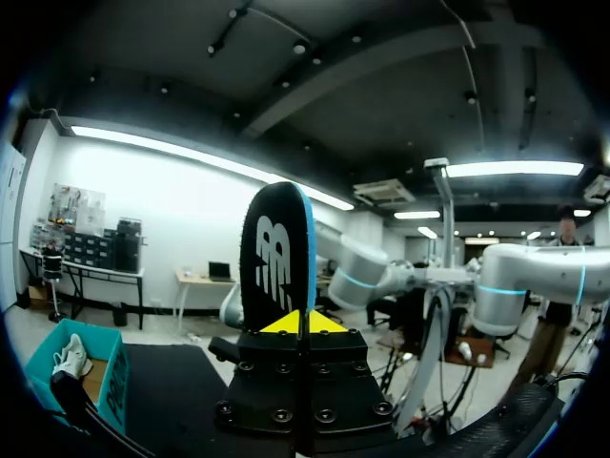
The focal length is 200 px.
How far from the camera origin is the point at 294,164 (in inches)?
139.95

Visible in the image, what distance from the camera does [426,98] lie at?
5.915 feet

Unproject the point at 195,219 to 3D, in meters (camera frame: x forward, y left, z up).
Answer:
(2.808, 1.716, 0.223)

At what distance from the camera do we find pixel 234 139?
282.1 centimetres

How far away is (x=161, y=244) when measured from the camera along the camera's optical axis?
2.424 m

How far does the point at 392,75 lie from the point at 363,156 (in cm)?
214.5

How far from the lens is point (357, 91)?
2021mm

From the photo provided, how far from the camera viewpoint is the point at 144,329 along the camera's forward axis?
1.755 m

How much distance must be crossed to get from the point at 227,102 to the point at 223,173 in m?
1.223

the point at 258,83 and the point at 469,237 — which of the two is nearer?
the point at 258,83

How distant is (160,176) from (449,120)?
14.444ft

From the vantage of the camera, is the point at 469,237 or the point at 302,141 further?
the point at 469,237

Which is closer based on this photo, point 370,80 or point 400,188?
point 370,80

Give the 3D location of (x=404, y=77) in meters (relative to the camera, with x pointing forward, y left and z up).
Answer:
(1.592, -1.141, 1.808)

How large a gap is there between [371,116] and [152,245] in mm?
3722

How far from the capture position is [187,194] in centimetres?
271.7

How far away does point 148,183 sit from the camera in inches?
89.51
